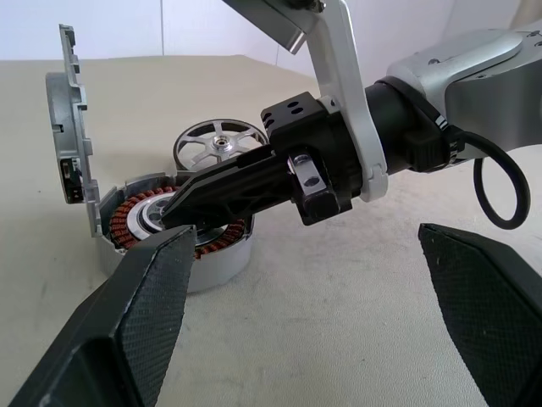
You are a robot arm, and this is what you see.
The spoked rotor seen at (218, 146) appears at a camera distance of 10.7 in.
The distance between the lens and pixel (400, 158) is 6.4 in.
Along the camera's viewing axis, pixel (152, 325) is 2.7 in out.
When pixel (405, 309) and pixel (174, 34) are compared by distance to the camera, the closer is pixel (405, 309).
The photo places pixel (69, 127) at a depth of 5.2 in.
